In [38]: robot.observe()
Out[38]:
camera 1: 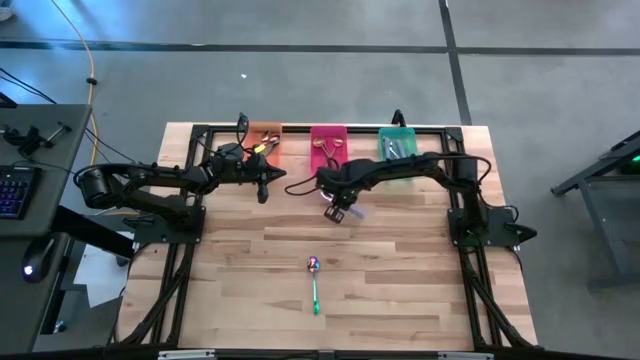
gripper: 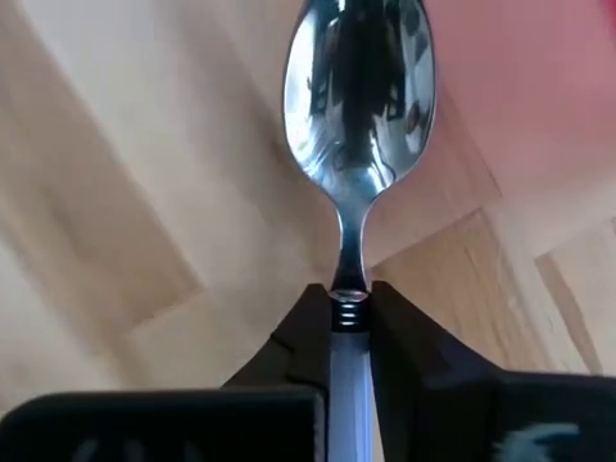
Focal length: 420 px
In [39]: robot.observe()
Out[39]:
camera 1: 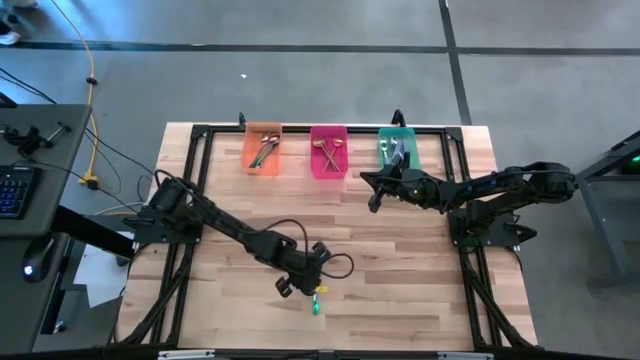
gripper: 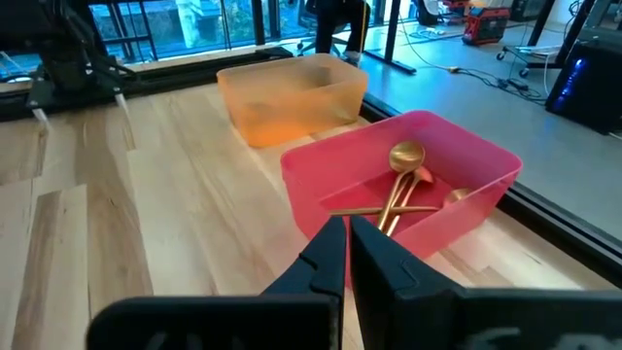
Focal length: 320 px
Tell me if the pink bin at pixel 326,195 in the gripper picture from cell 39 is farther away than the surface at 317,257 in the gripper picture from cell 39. yes
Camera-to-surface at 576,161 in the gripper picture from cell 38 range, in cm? It's roughly 11.5 cm from the lens.
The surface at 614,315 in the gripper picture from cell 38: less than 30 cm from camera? yes
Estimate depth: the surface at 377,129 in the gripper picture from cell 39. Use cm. Depth: 33.6 cm.
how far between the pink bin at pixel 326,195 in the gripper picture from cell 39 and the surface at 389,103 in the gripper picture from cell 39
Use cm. Estimated: 232.9 cm.
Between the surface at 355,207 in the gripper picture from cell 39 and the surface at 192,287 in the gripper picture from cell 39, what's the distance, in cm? Approximately 16.5 cm.
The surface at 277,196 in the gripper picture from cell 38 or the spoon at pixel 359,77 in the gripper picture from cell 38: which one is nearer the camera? Going with the spoon at pixel 359,77 in the gripper picture from cell 38.
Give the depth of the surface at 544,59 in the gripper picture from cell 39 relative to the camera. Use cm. The surface at 544,59 in the gripper picture from cell 39 sits about 293.6 cm away.
